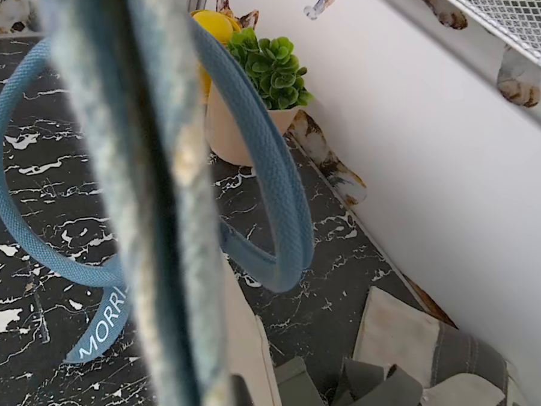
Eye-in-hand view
The small potted plant @ (266, 74) appears at a camera distance of 52.5 centimeters.
Going straight from the small potted plant @ (266, 74) to the spot at pixel (11, 310) covers 38.9 centimeters.
The vector from the spot at pixel (428, 168) to the spot at pixel (250, 52) has a length of 27.4 centimeters.
Along the camera's viewing axis, the spot at pixel (366, 100) is 60.6 centimeters out.
Between the spot at pixel (498, 164) and the spot at pixel (301, 393), the one that comes first in depth is the spot at pixel (301, 393).
The distance from the camera to the spot at pixel (428, 168) is 56.1 centimeters.
A straight line from the spot at pixel (301, 393) to the spot at pixel (366, 100) would be 38.9 centimeters long.
In camera coordinates, the spot at pixel (11, 310) has a depth of 38.7 centimeters.
